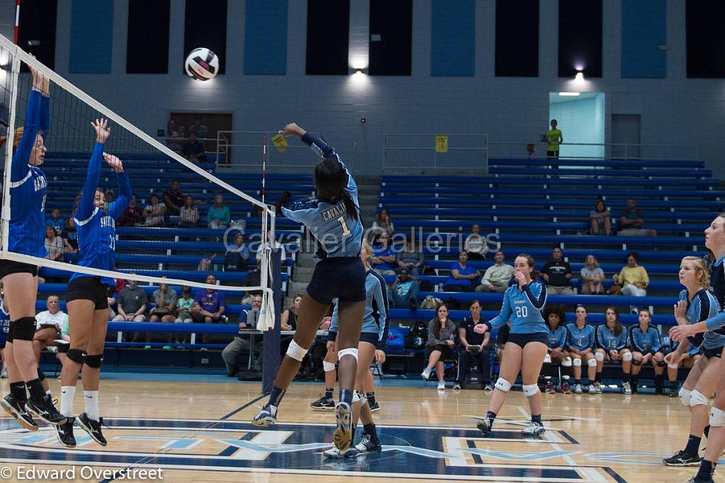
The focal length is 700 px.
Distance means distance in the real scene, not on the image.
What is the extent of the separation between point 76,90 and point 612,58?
18.6 metres

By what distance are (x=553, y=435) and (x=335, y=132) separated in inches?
575

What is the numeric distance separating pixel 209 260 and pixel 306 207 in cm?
965

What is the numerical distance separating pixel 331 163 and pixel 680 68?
1933 centimetres

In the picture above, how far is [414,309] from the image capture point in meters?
13.2

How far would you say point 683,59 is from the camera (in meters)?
20.6

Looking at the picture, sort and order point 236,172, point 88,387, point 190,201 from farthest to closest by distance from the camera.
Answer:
point 236,172 > point 190,201 > point 88,387

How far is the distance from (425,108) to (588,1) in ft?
18.6

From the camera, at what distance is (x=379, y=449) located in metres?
6.02

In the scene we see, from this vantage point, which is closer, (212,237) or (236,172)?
(212,237)

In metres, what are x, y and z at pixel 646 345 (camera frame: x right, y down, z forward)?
(4.88, 1.79, 12.14)

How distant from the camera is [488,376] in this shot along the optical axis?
1209cm

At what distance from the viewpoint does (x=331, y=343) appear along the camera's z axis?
8547 mm

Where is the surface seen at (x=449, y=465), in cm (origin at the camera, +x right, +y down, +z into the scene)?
(67, 172, 541)

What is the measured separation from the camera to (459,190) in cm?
1847

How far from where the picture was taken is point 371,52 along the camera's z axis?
2070 centimetres

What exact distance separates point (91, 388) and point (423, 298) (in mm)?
9006

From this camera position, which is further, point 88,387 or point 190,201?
point 190,201

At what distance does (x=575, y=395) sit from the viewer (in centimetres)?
1166

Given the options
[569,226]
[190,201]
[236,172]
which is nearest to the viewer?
[190,201]

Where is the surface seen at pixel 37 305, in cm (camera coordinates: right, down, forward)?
(-628, 124, 1361)

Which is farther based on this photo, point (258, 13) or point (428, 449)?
point (258, 13)

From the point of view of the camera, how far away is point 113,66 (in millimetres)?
21094
